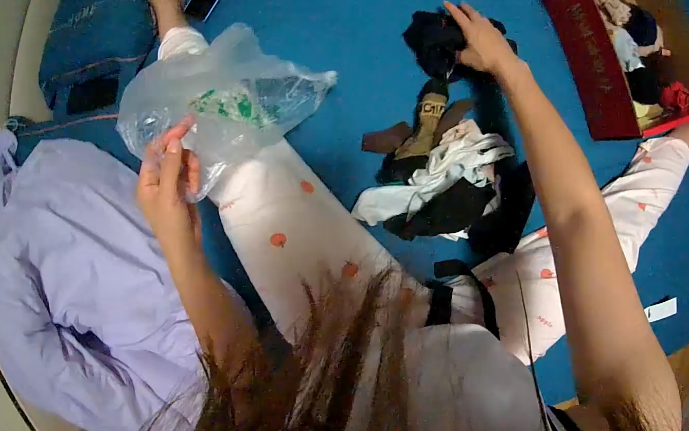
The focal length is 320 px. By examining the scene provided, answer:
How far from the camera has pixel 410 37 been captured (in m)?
0.46

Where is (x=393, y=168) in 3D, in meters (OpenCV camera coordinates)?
(0.077, -0.074, 0.495)

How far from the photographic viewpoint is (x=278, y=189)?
0.44 m

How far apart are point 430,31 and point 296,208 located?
355mm

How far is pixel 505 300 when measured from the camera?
1.447 feet

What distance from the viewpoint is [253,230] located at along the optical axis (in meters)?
0.43

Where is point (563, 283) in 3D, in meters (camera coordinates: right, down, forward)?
(0.205, 0.069, 0.244)

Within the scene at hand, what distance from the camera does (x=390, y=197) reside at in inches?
19.77

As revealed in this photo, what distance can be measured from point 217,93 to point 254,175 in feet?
0.54

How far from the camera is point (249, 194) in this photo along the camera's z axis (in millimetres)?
424

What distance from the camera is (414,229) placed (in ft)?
1.61

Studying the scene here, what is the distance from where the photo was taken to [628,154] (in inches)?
16.68

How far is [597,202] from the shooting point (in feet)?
0.81

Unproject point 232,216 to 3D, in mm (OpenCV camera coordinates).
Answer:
(-160, 3, 433)
